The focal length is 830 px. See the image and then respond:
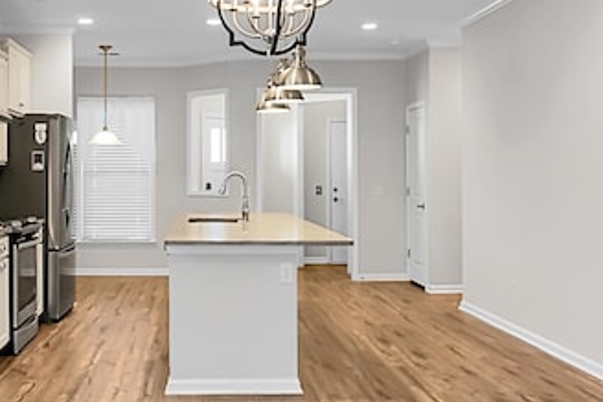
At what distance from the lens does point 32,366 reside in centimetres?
578

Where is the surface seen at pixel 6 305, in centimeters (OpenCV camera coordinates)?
(-213, 76, 594)

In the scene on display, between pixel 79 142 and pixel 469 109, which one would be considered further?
pixel 79 142

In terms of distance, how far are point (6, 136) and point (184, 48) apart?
292 cm

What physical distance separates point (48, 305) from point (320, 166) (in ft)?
19.7

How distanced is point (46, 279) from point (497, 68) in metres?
4.35

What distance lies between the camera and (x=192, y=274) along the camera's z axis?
5060 mm

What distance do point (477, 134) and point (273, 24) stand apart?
14.9ft

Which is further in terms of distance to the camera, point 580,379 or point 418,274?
point 418,274

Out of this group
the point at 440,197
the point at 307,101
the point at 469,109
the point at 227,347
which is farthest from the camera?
the point at 307,101

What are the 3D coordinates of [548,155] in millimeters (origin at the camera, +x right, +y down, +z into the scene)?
(1808, -347, 6271)

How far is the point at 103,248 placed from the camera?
10.6 m

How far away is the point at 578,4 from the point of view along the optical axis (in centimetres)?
575

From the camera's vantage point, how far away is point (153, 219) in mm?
10662

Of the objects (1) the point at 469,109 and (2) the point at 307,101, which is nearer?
(1) the point at 469,109

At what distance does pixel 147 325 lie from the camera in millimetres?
7285

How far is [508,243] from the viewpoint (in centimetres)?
711

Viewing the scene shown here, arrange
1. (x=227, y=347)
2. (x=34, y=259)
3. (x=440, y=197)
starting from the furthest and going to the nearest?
(x=440, y=197)
(x=34, y=259)
(x=227, y=347)

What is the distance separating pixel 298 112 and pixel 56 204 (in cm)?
529

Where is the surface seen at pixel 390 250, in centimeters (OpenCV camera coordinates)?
(107, 59, 1030)

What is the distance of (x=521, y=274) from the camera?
22.5ft

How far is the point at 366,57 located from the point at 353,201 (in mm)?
1770

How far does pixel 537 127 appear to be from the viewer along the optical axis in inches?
254
